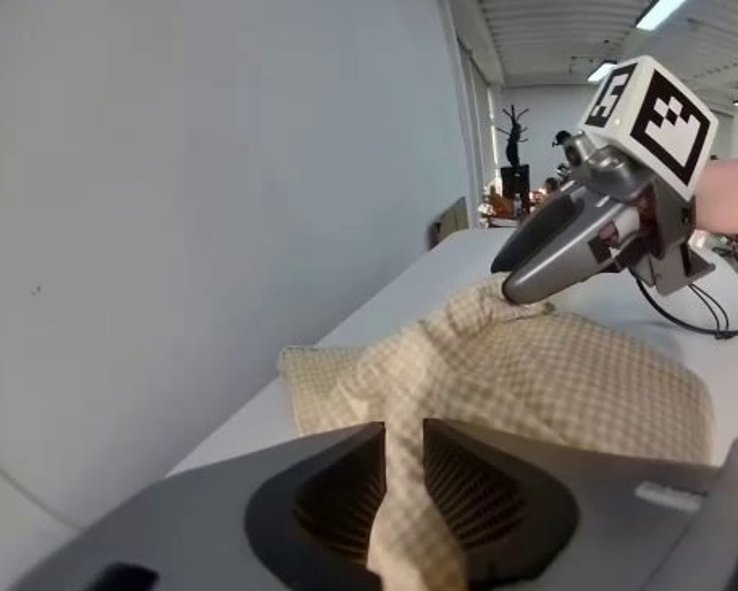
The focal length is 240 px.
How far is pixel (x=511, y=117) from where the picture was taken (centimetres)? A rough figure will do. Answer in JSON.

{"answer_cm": 200}

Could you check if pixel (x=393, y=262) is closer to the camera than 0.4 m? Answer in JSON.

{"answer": false}

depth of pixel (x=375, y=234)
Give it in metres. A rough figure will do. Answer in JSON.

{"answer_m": 0.56}

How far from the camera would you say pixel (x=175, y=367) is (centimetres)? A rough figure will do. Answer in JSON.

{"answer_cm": 24}

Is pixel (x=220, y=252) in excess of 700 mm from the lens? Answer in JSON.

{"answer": false}

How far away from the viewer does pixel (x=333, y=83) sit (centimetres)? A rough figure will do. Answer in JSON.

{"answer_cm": 41}

